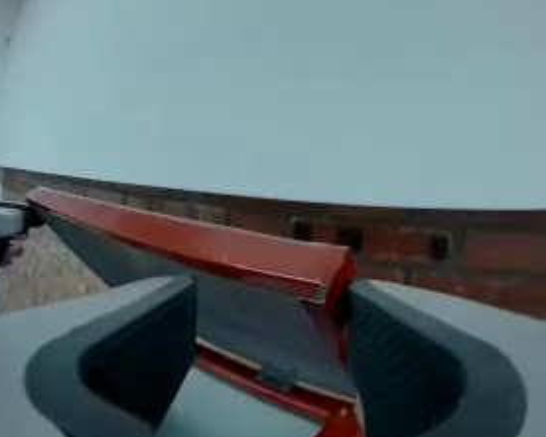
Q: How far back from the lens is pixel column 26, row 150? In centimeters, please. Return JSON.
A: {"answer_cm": 91}
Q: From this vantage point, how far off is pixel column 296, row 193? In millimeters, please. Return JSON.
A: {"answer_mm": 314}
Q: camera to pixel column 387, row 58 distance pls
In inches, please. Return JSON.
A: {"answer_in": 10}
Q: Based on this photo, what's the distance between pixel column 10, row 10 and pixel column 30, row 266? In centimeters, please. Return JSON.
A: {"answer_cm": 201}
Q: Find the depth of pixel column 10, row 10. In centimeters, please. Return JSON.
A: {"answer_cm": 150}
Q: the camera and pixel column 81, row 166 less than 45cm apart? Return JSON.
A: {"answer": false}
